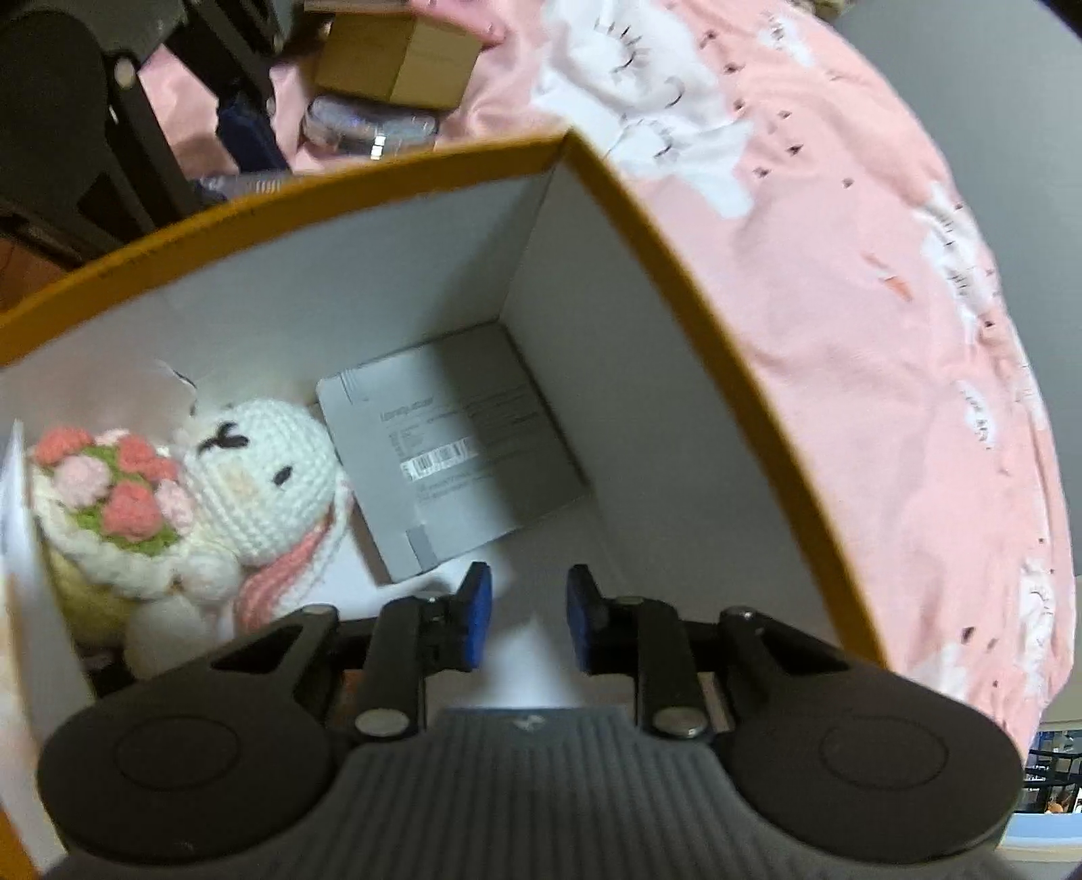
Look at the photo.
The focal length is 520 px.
Measured across, the grey flat box located at x=460, y=461 comes to 2.9 in.
Checking the grey flat box located at x=460, y=461 against the container, the one with less depth is the container.
Of the bouquet and the tan box located at x=400, y=61, the shallower in depth is the bouquet.
